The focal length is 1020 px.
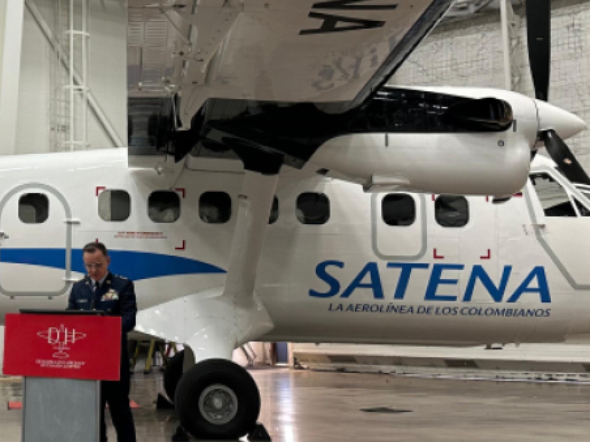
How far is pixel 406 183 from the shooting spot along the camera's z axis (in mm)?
9206

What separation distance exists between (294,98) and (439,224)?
3364 mm

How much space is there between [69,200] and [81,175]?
0.95 feet

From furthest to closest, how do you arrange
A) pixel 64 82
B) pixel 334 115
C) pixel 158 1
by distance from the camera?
1. pixel 64 82
2. pixel 334 115
3. pixel 158 1

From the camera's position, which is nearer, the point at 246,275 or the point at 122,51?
the point at 246,275

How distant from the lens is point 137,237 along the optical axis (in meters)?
10.2

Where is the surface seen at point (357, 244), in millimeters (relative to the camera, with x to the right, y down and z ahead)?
(591, 224, 10741)

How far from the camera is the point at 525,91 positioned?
64.1 feet

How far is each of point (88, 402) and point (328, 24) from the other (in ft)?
9.44

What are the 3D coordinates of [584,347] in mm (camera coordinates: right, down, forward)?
(4837, 2122, 19283)

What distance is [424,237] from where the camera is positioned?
35.7ft

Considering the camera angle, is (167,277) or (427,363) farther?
(427,363)

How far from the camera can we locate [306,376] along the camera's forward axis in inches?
843

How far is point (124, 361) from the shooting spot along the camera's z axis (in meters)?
6.87

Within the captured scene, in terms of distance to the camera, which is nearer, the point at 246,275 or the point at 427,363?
the point at 246,275

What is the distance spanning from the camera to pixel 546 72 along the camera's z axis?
32.0 ft

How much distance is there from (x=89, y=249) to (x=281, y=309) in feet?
13.2

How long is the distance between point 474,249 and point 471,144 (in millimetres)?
2066

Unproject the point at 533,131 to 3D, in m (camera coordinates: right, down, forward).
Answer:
(2.00, -0.80, 9.38)

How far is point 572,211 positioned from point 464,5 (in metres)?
10.7

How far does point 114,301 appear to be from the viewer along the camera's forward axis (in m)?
6.89

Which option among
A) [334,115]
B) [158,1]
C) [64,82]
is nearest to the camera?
[158,1]

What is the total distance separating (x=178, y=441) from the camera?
31.2 ft
